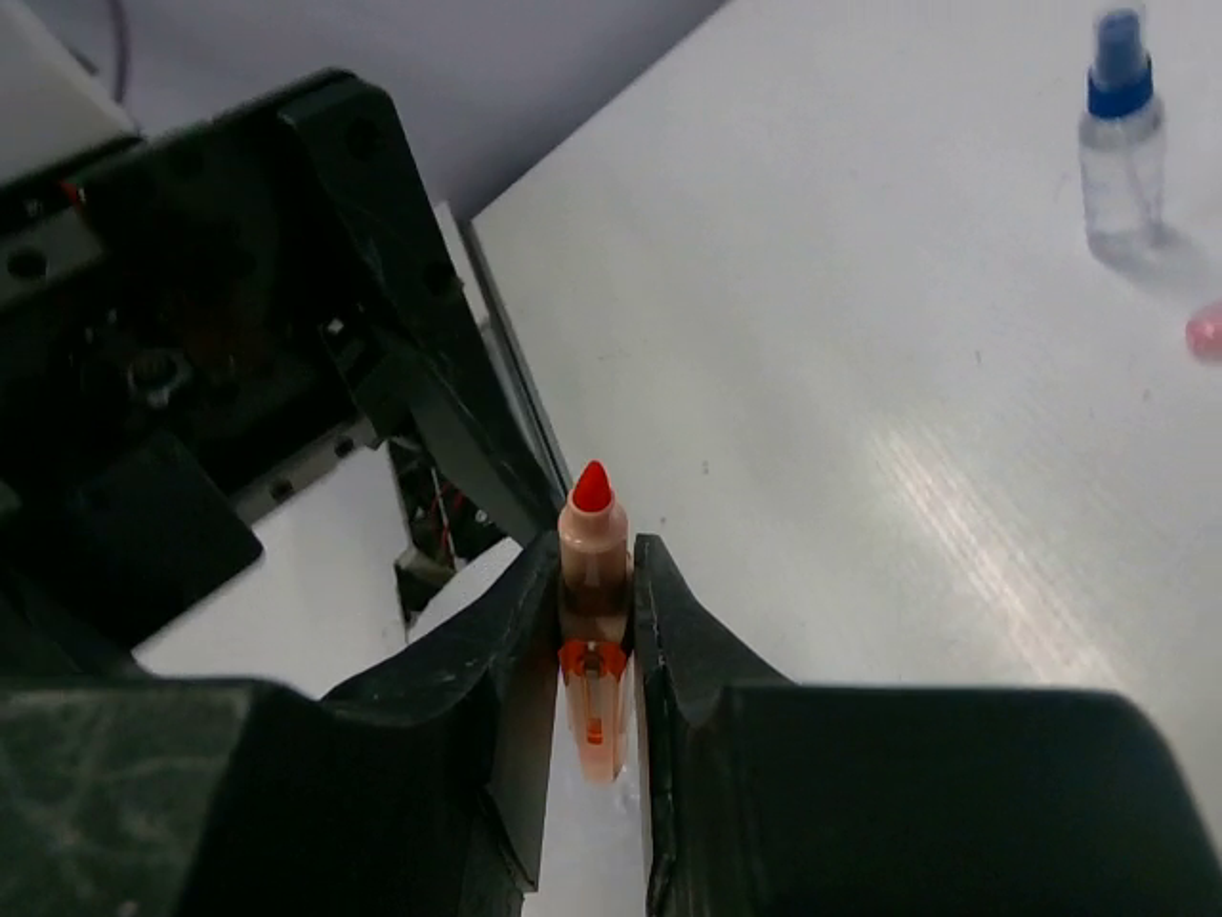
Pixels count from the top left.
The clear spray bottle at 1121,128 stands 12.1cm high.
